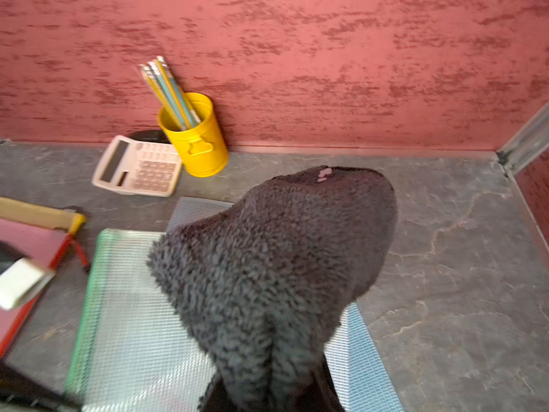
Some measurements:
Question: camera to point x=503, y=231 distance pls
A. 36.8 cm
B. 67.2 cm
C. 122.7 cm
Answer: A

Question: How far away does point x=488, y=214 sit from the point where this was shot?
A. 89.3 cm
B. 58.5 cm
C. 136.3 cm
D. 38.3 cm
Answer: D

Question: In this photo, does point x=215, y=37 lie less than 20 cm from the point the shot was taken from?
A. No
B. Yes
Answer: A

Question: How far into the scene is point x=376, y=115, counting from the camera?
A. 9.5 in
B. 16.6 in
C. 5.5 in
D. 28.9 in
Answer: B

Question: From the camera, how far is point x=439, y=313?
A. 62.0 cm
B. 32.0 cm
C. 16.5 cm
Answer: B

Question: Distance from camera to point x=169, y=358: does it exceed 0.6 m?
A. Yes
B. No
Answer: B

